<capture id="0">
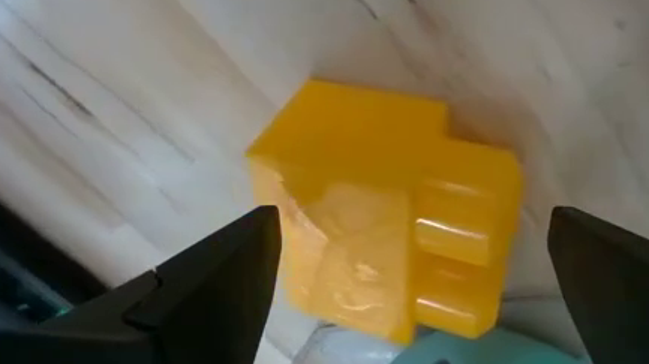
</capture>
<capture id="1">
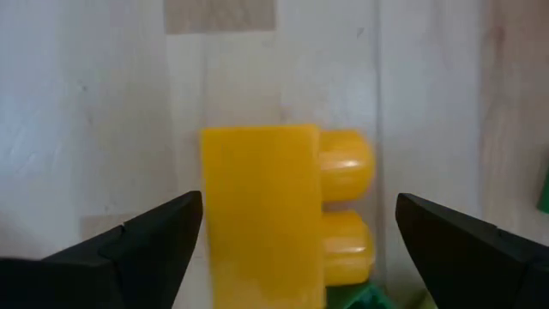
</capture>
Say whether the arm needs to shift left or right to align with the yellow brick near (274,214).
Pretty sure it's left.

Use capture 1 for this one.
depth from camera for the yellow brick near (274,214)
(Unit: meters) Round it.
The camera is 0.09 meters from the yellow brick near (274,214).

